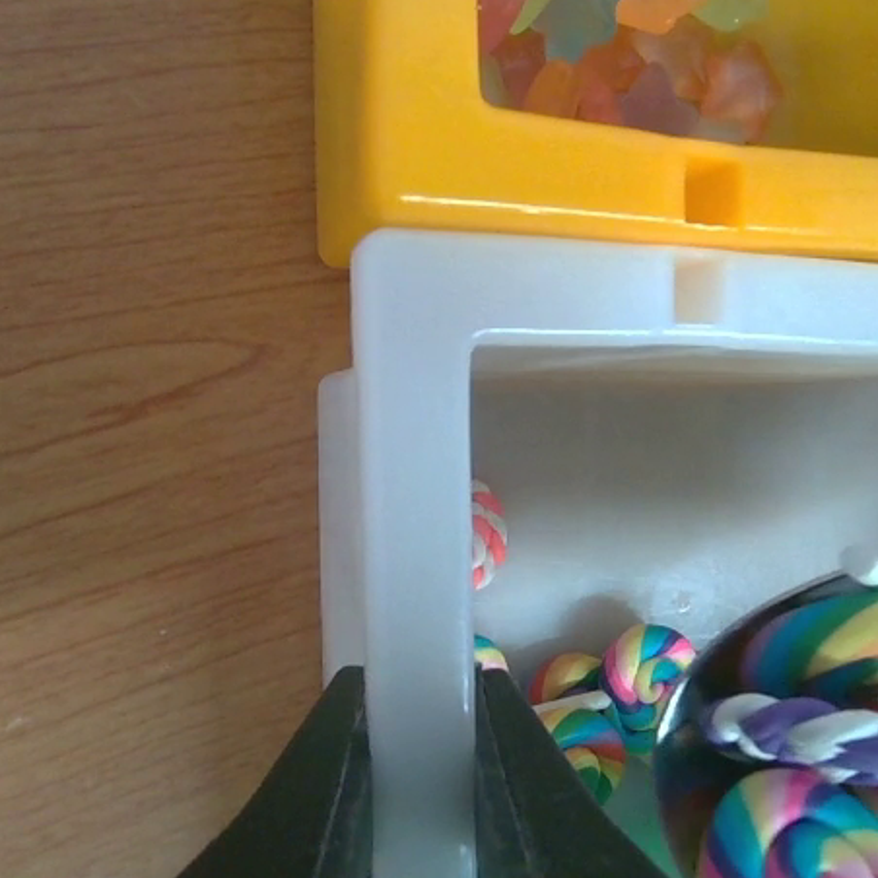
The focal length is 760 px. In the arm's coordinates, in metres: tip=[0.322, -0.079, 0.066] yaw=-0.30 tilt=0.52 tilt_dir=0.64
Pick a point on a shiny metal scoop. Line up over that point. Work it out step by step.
Shiny metal scoop: at (692, 776)
Where the gripper would land: (425, 714)
Error right in the picture ≈ 0.043 m
Error up in the picture ≈ -0.016 m
Picture right, in the arm's axes = (cos(yaw), sin(yaw)) = (cos(-0.30), sin(-0.30)) = (0.955, -0.296)
Picture up, in the arm's axes = (-sin(yaw), cos(yaw)) = (0.296, 0.955)
Move = error right · picture right + error up · picture up = 0.043 · (0.955, -0.296) + (-0.016) · (0.296, 0.955) = (0.036, -0.028) m
Goal = tip + move = (0.322, -0.079) + (0.036, -0.028) = (0.358, -0.107) m
Length of the move = √(0.036² + (-0.028)²) = 0.046 m
Already lined up (within 0.02 m)? 0.046 ≥ 0.02, so no
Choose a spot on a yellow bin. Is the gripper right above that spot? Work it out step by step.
Yellow bin: at (869, 173)
Where the gripper would land: (425, 714)
Error right in the picture ≈ 0.044 m
Error up in the picture ≈ 0.064 m
Picture right, in the arm's axes = (cos(yaw), sin(yaw)) = (cos(-0.30), sin(-0.30)) = (0.955, -0.296)
Picture up, in the arm's axes = (-sin(yaw), cos(yaw)) = (0.296, 0.955)
Move = error right · picture right + error up · picture up = 0.044 · (0.955, -0.296) + 0.064 · (0.296, 0.955) = (0.061, 0.048) m
Goal = tip + move = (0.322, -0.079) + (0.061, 0.048) = (0.383, -0.031) m
Length of the move = √(0.061² + 0.048²) = 0.078 m
Lined up (within 0.02 m)? 0.078 ≥ 0.02, so no
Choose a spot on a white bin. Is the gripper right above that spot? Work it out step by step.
White bin: at (688, 422)
Where the gripper would land: (425, 714)
Error right in the picture ≈ 0.078 m
Error up in the picture ≈ 0.037 m
Picture right, in the arm's axes = (cos(yaw), sin(yaw)) = (cos(-0.30), sin(-0.30)) = (0.955, -0.296)
Picture up, in the arm's axes = (-sin(yaw), cos(yaw)) = (0.296, 0.955)
Move = error right · picture right + error up · picture up = 0.078 · (0.955, -0.296) + 0.037 · (0.296, 0.955) = (0.085, 0.012) m
Goal = tip + move = (0.322, -0.079) + (0.085, 0.012) = (0.407, -0.067) m
Length of the move = √(0.085² + 0.012²) = 0.086 m
Lined up (within 0.02 m)? 0.086 ≥ 0.02, so no
